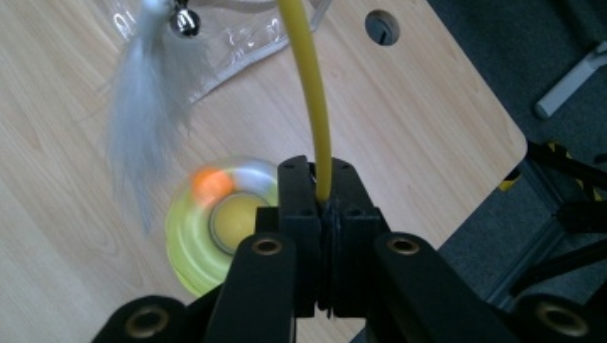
Input: Identify whichever of pixel (x=242, y=146) and pixel (x=530, y=225) lies farther from the camera.
Output: pixel (x=530, y=225)
Input: Judging from the image, how far is pixel (x=345, y=26) from pixel (x=394, y=266)? (Unit: cm) No need to be exact. Just the number.
Output: 43
Input: How do pixel (x=457, y=203) and pixel (x=92, y=151) compare, which is closer to the camera?
Output: pixel (x=92, y=151)
Input: How long would a straight line from pixel (x=457, y=203) to pixel (x=92, y=151) be? (Unit: cm) No need to be exact. Just the number.
Output: 41
Input: Need the camera-distance difference: pixel (x=345, y=26) minus pixel (x=16, y=171). (Unit: cm) No need to be exact. Just the number.
Output: 13
Input: Tell me how far into the scene pixel (x=394, y=266) sits, measured from the camera. (Unit: cm) No need to be exact. Just the number.
Output: 7
